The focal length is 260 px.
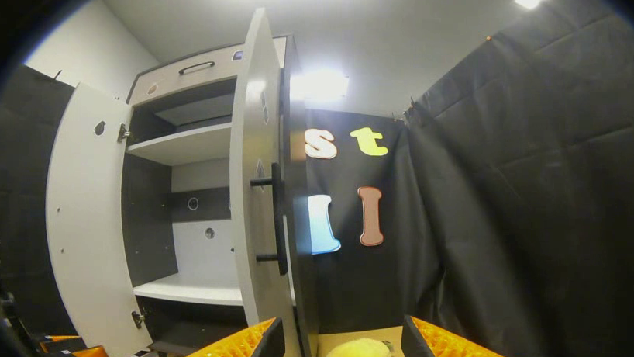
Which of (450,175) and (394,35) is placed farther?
(394,35)

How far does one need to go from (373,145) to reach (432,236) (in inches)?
26.26

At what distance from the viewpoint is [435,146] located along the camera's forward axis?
47.26 inches

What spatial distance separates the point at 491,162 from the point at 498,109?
0.819 ft

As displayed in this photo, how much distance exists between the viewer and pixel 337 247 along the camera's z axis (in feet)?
3.045

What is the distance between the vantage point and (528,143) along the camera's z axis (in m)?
0.604

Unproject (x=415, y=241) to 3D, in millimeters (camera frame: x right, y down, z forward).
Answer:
(502, 355, 1145)

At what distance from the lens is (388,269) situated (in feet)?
3.559

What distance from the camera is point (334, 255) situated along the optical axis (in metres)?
1.031

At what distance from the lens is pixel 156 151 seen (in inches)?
25.01

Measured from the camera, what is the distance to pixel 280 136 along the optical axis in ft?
1.692

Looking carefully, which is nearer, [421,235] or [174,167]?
[174,167]

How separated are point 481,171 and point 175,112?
1.169 m

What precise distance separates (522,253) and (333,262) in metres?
0.779

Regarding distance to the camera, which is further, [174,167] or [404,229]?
[404,229]

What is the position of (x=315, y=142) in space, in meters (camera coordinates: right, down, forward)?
(-0.012, -0.212, 1.264)

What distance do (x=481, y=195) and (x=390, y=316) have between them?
77.4 cm

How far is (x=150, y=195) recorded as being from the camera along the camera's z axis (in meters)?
0.688

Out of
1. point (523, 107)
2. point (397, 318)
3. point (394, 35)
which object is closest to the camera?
point (523, 107)

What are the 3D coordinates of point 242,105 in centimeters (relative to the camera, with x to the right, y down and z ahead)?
(-9.0, -10.2, 27.8)

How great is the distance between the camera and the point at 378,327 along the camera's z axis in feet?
3.094

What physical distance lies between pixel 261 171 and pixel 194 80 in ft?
1.521

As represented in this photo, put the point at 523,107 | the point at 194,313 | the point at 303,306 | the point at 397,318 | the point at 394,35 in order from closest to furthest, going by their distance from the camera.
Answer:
the point at 303,306, the point at 523,107, the point at 194,313, the point at 397,318, the point at 394,35
